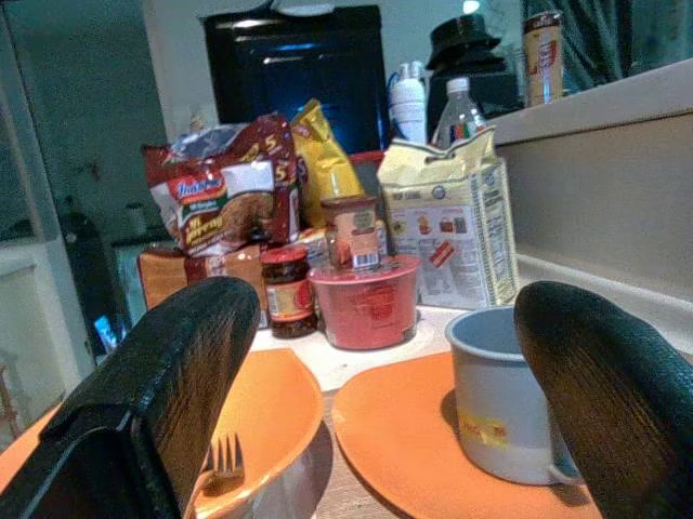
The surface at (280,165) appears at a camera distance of 54.9 cm.
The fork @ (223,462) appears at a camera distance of 29.3 cm.
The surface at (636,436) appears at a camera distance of 6.4 cm.
